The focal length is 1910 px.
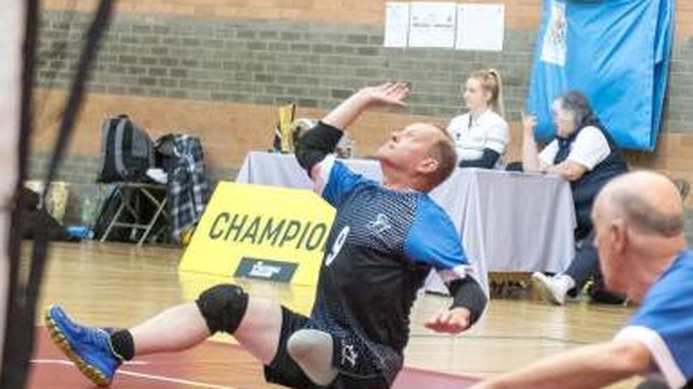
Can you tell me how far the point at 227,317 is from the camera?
7.21m

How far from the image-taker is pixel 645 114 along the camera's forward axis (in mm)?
16015

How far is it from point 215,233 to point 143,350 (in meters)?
7.53

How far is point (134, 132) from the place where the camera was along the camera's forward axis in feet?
60.2

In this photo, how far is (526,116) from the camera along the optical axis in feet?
53.2

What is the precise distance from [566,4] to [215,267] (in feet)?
13.4

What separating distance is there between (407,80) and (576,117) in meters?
2.79

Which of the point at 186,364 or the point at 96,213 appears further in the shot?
the point at 96,213

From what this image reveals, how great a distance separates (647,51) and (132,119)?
223 inches

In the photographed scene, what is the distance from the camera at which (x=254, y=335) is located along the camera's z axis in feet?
24.0

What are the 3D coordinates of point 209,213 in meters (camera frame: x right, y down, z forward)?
(-1.07, 0.15, 14.94)

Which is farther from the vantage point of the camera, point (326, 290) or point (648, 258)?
point (326, 290)

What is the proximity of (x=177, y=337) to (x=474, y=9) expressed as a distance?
10.2 metres

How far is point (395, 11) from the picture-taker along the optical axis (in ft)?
57.8

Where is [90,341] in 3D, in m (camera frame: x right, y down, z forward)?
(-0.98, 0.56, 7.35)

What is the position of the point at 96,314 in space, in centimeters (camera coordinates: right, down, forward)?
(-137, 65, 1043)

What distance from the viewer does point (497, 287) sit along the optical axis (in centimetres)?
1526

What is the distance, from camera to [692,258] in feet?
13.8

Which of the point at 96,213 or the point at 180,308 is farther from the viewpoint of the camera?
the point at 96,213

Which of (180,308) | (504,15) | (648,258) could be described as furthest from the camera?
(504,15)

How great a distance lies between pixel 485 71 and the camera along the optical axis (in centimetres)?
1580

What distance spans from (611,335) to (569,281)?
8.13 feet

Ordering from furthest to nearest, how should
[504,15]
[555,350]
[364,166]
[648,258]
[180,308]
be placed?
[504,15], [364,166], [555,350], [180,308], [648,258]
